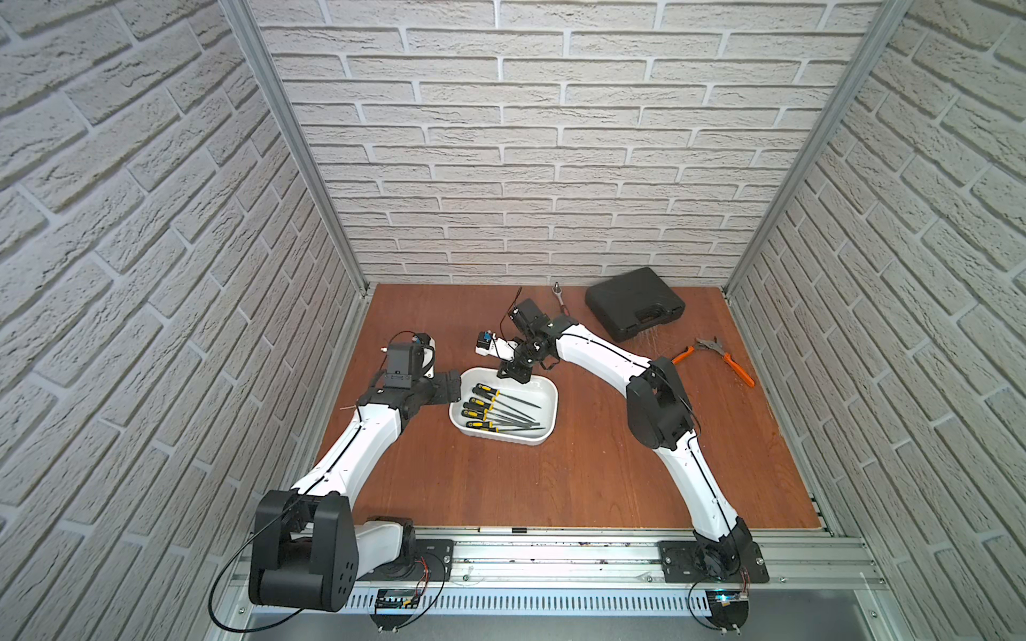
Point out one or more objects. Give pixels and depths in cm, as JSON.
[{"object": "aluminium base rail", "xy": [559, 576], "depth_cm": 75.2}, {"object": "black plastic tool case", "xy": [627, 305], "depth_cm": 113.9}]
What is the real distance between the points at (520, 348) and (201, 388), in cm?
57.6
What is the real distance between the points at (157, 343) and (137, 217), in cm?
17.8
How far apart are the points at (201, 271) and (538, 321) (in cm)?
59.7
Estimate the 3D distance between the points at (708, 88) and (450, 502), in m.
1.04
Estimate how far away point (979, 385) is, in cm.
57.4
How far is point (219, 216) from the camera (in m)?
0.68
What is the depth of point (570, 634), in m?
0.68
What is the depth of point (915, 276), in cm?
67.1
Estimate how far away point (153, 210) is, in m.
0.56
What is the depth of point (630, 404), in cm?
60.7
